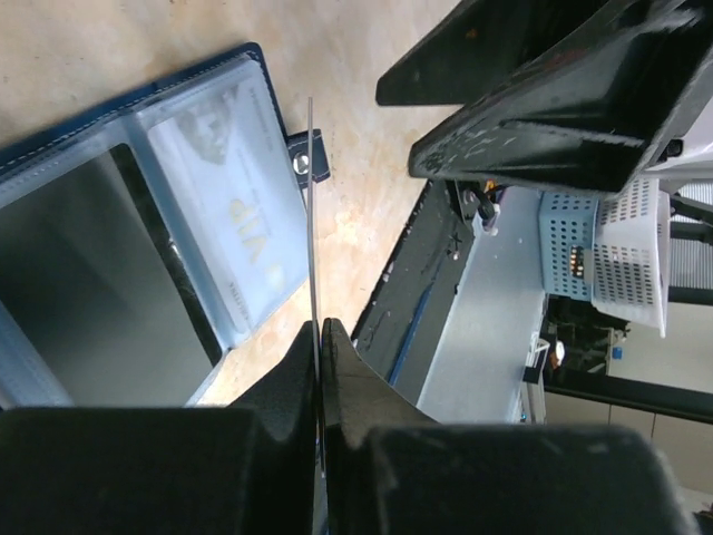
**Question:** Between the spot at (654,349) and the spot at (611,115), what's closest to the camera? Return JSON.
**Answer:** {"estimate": "spot at (611,115)"}

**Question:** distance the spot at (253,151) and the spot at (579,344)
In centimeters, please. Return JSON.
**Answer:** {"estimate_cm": 700.4}

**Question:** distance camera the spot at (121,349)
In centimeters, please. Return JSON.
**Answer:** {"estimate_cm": 13.6}

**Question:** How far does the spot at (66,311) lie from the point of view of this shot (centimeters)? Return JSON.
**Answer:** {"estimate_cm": 11.9}

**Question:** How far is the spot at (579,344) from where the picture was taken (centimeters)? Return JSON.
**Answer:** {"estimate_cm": 645.5}

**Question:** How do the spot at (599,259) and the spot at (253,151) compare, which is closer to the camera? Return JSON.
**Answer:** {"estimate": "spot at (253,151)"}

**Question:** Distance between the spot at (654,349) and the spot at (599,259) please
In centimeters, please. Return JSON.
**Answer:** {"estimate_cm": 563.6}

